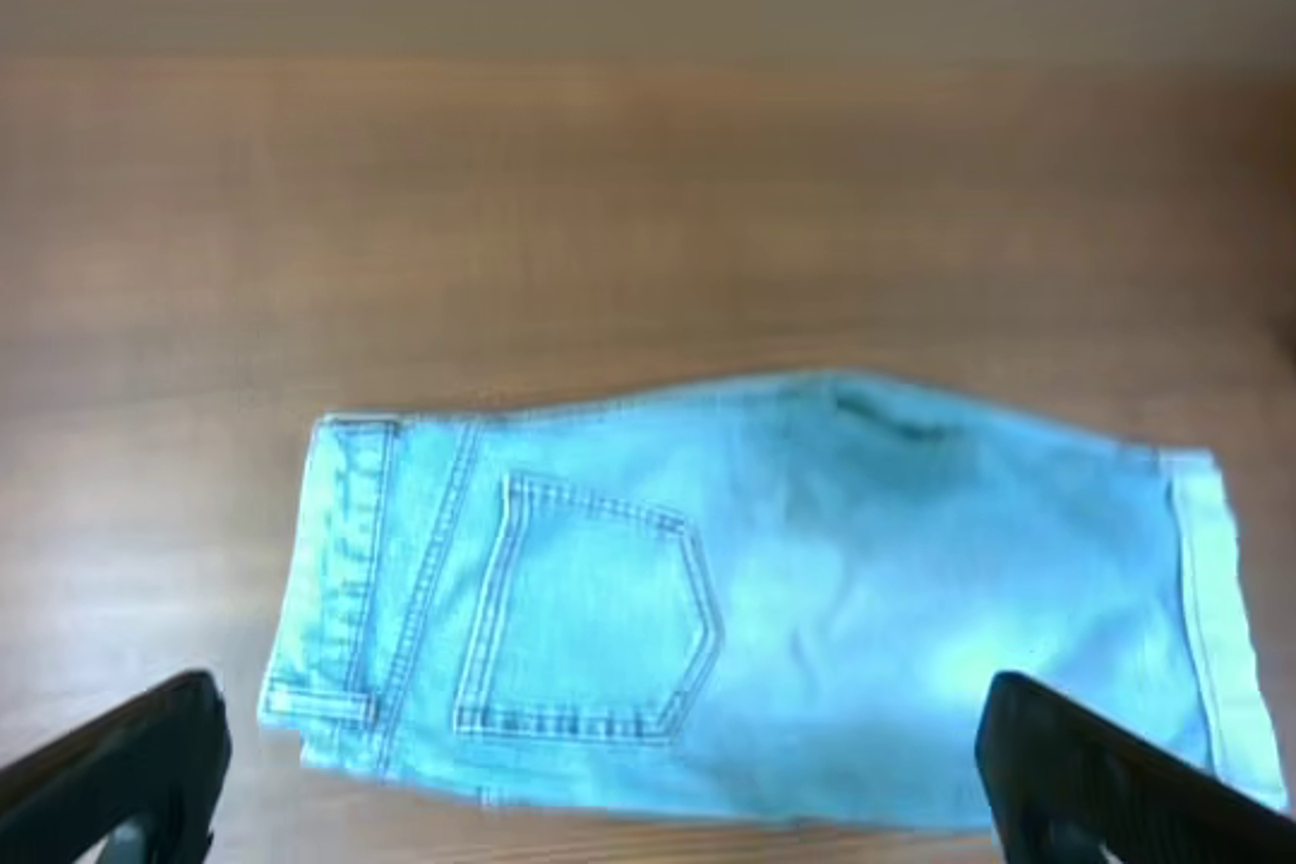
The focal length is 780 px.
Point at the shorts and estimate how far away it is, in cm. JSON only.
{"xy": [802, 598], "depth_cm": 42.4}
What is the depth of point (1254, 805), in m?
0.064
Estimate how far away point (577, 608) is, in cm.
40.5
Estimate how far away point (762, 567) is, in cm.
42.6
